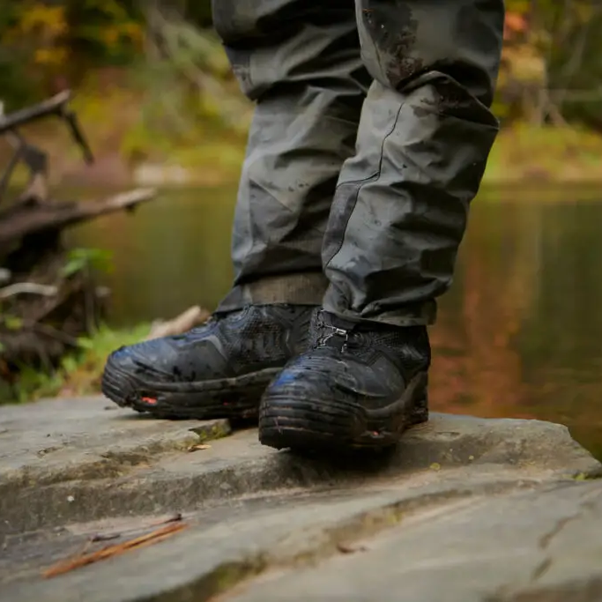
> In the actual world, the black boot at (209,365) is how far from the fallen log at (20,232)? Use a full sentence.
The estimated distance from the fallen log at (20,232) to the black boot at (209,365) is 2.17 m.
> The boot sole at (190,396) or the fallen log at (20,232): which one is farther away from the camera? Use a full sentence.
Seen from the camera, of the boot sole at (190,396) and the fallen log at (20,232) the further one is the fallen log.
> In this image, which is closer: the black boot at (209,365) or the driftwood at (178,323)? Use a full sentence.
The black boot at (209,365) and the driftwood at (178,323) differ in depth, and the closer of them is the black boot.
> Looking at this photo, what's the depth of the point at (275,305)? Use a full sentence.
Judging by eye, the point at (275,305) is 2.43 m from the camera.
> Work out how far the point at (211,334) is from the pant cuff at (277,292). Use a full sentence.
The estimated distance from the pant cuff at (277,292) to the point at (211,334) is 0.11 m.
